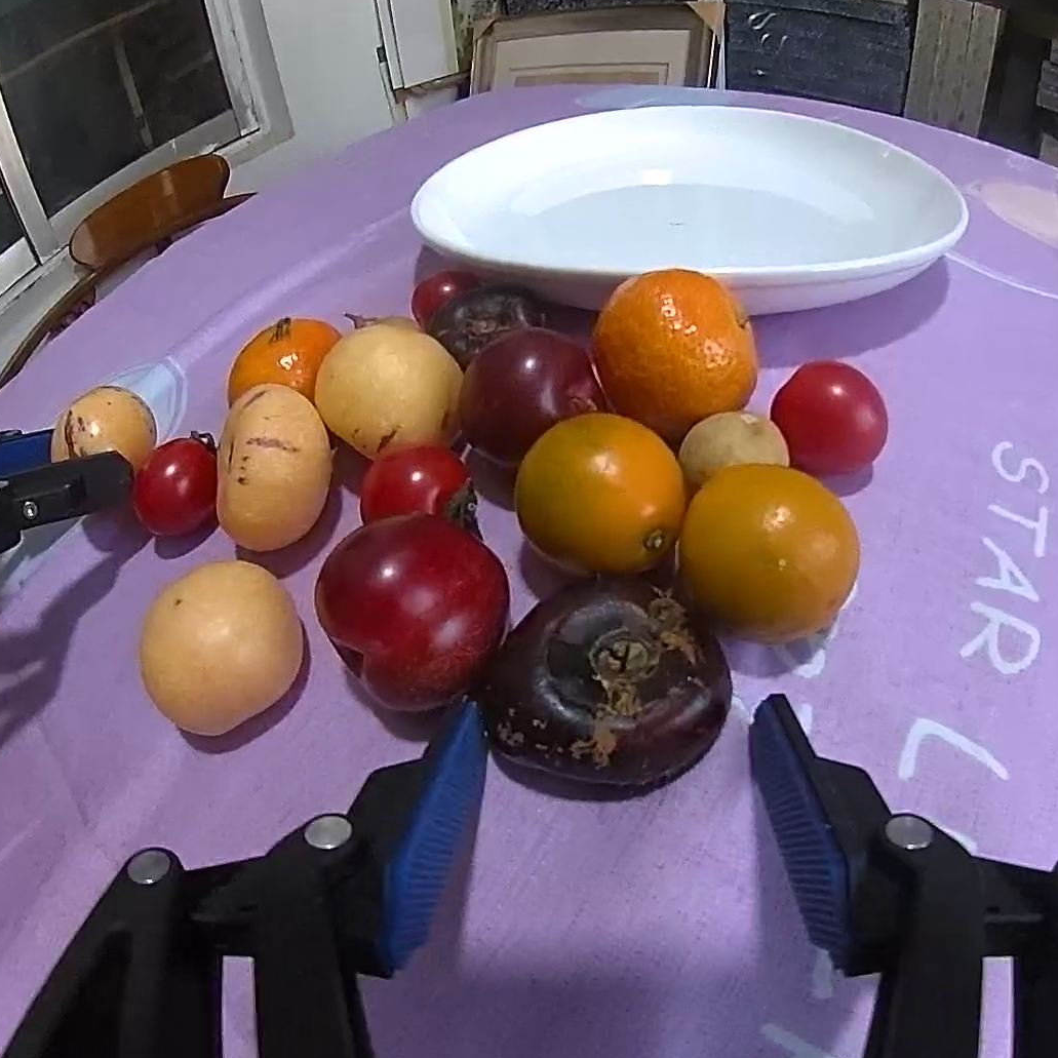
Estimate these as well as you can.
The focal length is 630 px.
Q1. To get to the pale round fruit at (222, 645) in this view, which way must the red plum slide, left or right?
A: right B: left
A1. B

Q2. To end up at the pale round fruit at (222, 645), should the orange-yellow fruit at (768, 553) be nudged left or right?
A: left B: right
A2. A

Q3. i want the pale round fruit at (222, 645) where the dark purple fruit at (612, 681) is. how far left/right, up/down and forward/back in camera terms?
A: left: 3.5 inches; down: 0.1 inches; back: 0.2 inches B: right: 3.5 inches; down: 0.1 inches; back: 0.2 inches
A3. B

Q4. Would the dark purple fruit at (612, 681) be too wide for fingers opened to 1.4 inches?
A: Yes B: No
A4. A

